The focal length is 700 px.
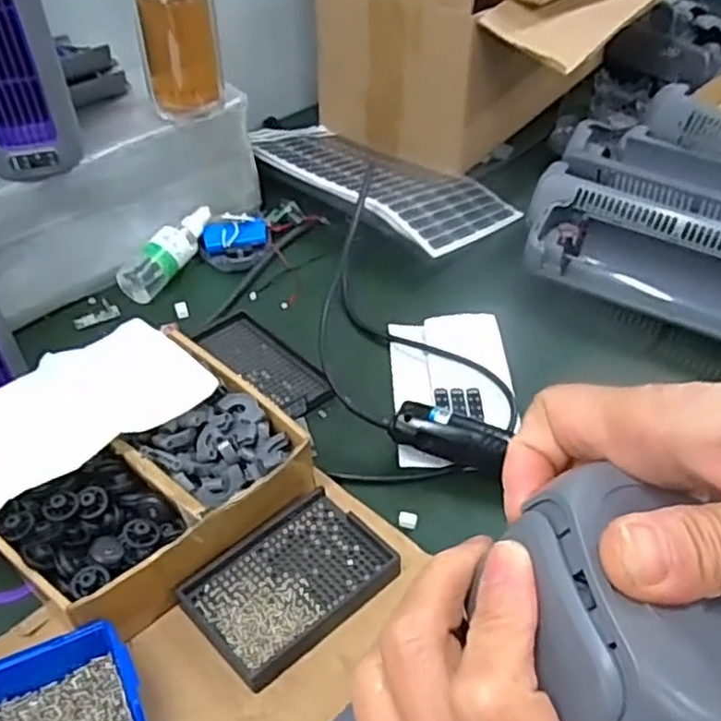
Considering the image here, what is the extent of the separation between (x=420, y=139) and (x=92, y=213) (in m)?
0.39

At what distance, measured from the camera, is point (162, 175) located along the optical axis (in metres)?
0.76

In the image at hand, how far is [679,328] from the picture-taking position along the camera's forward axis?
68.0 cm

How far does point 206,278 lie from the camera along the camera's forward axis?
0.76m

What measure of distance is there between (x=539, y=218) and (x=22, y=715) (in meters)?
0.61

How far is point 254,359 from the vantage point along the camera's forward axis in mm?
649

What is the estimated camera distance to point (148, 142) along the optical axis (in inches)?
28.91

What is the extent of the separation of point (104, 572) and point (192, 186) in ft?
1.56

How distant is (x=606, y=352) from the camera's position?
0.71 meters

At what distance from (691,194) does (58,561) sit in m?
0.68

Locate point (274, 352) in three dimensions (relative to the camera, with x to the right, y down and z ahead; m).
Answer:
(-0.078, -0.001, 0.654)

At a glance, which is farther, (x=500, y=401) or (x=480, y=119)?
(x=480, y=119)

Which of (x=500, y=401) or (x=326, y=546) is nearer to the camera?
(x=326, y=546)

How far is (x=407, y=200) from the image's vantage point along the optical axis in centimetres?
79.1

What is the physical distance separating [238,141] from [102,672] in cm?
56.7

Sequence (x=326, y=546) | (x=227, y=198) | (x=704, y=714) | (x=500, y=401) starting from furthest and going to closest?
(x=227, y=198), (x=500, y=401), (x=326, y=546), (x=704, y=714)

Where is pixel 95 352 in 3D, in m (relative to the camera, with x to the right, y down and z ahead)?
(-0.210, 0.000, 0.571)

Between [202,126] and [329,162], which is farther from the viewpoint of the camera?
[329,162]

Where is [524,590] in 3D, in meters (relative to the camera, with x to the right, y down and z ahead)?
(0.040, 0.056, 0.161)

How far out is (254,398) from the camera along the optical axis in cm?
52.6

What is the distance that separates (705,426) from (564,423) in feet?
0.13

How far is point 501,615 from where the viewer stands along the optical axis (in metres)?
0.15

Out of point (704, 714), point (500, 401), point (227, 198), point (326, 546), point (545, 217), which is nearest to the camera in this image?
point (704, 714)
